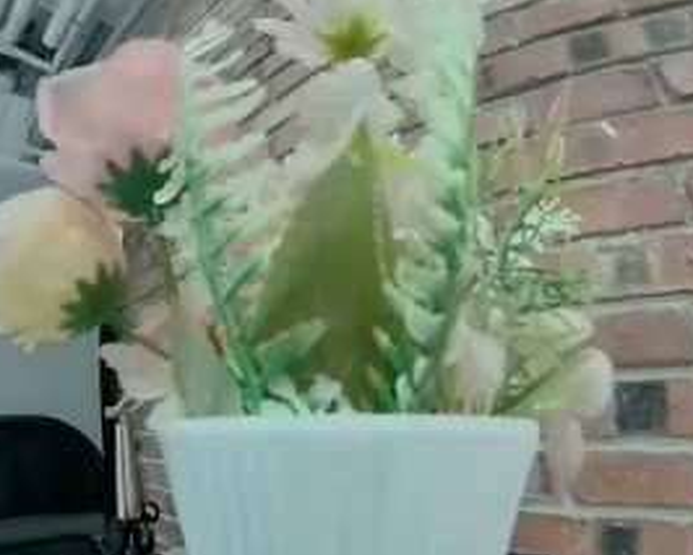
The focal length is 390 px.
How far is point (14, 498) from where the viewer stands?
52.0 centimetres

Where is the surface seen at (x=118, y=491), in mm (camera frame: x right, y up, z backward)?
(-267, -227, -366)

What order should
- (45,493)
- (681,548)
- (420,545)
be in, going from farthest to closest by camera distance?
(45,493) > (681,548) > (420,545)

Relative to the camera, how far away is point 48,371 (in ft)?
2.30

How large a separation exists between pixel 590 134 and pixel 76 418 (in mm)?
977

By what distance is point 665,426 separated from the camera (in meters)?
0.25

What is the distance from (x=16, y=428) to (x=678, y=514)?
97.1 cm

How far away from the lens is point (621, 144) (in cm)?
32.6

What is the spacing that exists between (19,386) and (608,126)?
1001mm

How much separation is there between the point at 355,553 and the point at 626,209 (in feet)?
1.23

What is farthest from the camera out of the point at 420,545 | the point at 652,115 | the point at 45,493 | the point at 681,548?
the point at 45,493

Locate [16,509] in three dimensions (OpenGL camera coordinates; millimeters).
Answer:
(-623, -376, -515)

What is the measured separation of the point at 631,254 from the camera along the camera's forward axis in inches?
11.87

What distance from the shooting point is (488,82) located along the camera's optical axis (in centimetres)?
42.5

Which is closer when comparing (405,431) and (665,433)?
(405,431)

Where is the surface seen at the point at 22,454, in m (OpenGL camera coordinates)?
(-0.620, -0.286, -0.567)

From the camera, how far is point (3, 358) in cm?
63.8

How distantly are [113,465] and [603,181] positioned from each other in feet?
3.17

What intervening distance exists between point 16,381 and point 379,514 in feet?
2.97

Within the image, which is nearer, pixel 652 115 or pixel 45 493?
pixel 652 115

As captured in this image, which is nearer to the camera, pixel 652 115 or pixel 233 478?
pixel 233 478

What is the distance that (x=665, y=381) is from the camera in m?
0.26

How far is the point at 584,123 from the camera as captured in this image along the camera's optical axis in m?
0.35
